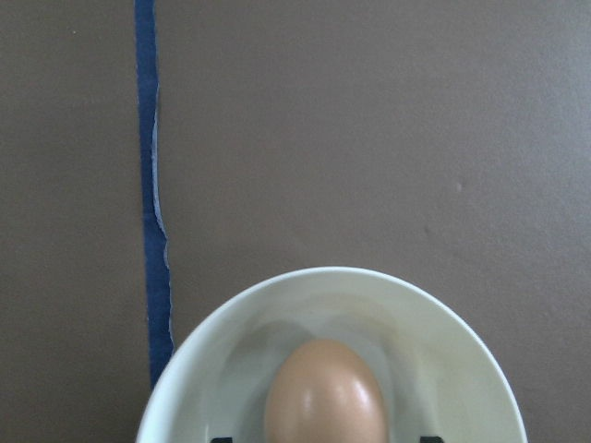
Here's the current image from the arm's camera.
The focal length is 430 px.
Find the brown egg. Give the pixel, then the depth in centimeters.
(325, 391), 15.1 centimeters
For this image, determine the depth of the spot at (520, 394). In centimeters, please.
18.7 centimeters.
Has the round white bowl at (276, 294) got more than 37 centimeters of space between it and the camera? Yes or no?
No.
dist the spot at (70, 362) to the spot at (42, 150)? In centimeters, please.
9.3 centimeters.
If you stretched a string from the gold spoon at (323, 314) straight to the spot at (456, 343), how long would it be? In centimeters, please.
This photo doesn't show any gold spoon.
